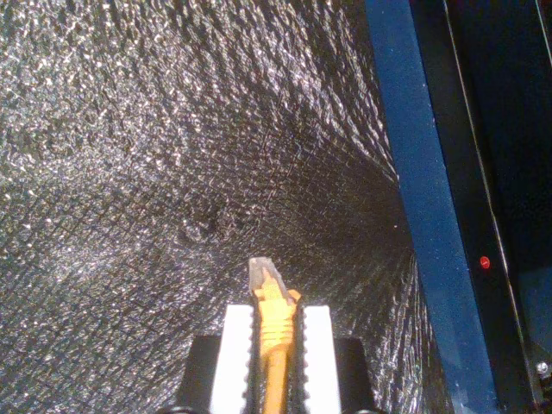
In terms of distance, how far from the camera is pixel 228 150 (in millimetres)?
365

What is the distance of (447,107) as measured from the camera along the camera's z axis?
459 mm

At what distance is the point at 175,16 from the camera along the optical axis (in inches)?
14.15

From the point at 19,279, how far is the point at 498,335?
36.2 centimetres

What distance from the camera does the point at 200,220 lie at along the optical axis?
0.35 metres

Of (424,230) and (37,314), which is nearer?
(37,314)

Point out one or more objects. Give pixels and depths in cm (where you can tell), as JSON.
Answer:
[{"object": "black bubble-wrap sheet", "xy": [130, 172], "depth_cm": 33.8}, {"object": "cable", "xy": [275, 332]}, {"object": "small red LED", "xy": [483, 261], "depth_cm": 44.7}, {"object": "clear plug", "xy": [263, 274]}]

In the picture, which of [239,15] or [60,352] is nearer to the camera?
[60,352]

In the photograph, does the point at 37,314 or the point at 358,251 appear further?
the point at 358,251

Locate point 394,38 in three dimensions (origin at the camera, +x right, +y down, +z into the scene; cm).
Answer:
(9.8, -14.6, 46.1)

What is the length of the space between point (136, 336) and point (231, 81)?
0.689 ft

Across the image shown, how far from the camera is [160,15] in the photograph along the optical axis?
0.36 metres

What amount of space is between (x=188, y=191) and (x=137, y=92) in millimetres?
73

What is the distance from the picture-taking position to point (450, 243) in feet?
1.47

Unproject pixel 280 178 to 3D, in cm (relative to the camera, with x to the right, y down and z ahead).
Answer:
(-0.1, -1.9, 37.7)

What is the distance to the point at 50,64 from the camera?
1.075 ft

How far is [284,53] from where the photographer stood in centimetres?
38.7

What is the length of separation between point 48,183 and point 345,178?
204mm
